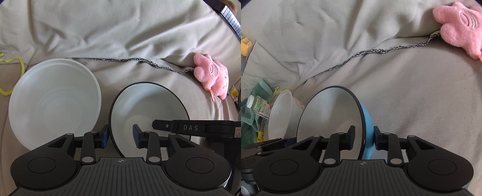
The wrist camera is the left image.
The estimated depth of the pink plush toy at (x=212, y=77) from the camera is 29.8 cm.
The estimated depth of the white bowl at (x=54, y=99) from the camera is 19.4 cm.
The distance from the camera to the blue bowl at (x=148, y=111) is 17.2 cm.
